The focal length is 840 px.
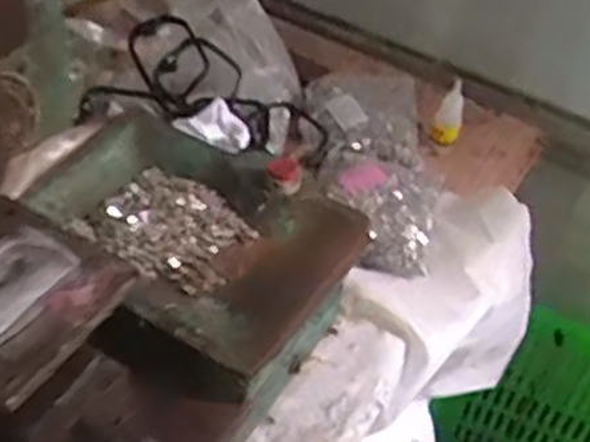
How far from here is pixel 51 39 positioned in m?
0.54

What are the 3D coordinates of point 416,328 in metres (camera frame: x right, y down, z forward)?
(0.094, 0.083, 0.655)

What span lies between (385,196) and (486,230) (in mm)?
114

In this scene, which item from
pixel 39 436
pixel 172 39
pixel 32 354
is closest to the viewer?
pixel 32 354

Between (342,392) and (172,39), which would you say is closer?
(342,392)

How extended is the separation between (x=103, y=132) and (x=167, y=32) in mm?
218

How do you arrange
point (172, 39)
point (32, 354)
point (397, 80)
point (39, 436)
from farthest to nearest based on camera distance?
point (397, 80)
point (172, 39)
point (39, 436)
point (32, 354)

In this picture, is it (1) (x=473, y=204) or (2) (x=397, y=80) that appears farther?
(2) (x=397, y=80)

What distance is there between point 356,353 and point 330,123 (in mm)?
350

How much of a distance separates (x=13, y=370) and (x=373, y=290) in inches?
15.62

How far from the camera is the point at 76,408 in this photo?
36.6cm

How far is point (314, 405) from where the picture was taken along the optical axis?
0.56 m

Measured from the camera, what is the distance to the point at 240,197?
2.044 ft

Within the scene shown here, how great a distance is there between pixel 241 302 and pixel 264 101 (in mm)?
376

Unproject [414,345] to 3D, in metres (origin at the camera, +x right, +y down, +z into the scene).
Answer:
(0.091, 0.095, 0.645)

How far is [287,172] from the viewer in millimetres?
620

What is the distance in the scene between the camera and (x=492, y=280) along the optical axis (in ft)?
2.48

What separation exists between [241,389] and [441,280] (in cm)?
29.2

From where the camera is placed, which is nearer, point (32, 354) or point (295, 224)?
point (32, 354)

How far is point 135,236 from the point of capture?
564 mm

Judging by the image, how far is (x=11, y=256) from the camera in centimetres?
32.9

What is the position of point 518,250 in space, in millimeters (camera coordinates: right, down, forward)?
(223, 30, 850)

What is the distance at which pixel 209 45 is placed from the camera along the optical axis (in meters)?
0.87
